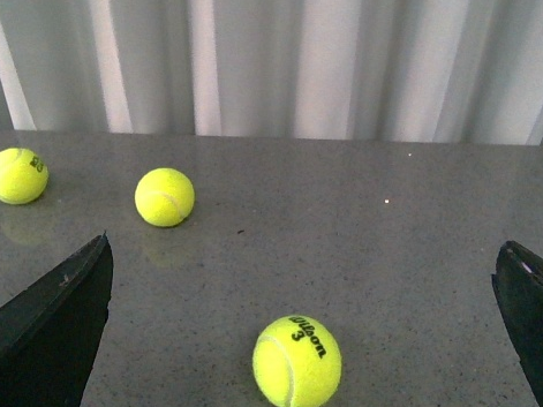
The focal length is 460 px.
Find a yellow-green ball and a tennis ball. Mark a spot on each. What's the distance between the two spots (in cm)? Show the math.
Yellow-green ball: pixel (16, 174), depth ≈ 54.0 cm
Tennis ball: pixel (298, 362), depth ≈ 32.3 cm
Difference across the image ≈ 33.6 cm
Depth difference = 54.0 - 32.3 = 21.7 cm
Straight-line distance = √(difference across the image² + depth difference²) = √(33.6² + 21.7²) = 40.0 cm
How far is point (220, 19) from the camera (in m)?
0.642
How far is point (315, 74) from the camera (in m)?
0.692
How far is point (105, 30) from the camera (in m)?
0.649
